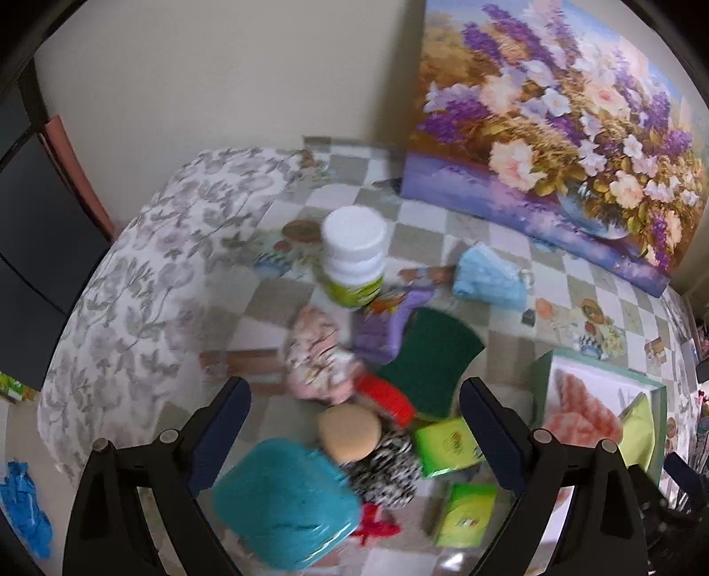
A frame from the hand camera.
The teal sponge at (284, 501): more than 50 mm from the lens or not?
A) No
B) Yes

B) Yes

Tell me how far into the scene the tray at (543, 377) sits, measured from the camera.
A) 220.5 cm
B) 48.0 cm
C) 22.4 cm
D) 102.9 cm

C) 22.4 cm

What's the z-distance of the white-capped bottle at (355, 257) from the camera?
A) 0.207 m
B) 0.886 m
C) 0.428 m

A) 0.207 m

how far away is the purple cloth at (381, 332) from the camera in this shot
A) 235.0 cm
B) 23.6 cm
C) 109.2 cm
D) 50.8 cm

B) 23.6 cm

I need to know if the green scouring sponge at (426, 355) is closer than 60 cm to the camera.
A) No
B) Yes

B) Yes

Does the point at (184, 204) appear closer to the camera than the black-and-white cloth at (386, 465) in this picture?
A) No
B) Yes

A) No

